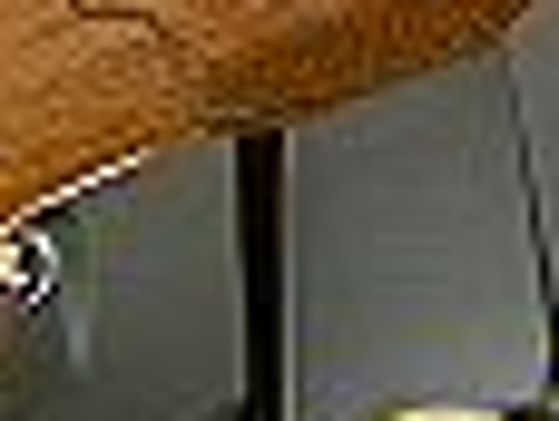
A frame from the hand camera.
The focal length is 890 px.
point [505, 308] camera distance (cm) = 48
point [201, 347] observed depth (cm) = 58
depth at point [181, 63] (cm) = 99
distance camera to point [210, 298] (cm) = 58
